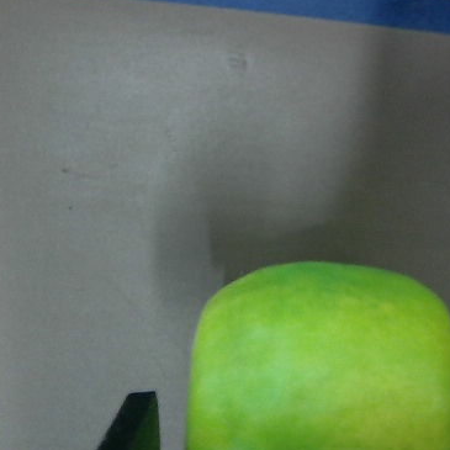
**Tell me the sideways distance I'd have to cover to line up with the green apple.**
0.004 m to the left

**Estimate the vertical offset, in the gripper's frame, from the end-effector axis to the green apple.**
0.023 m up

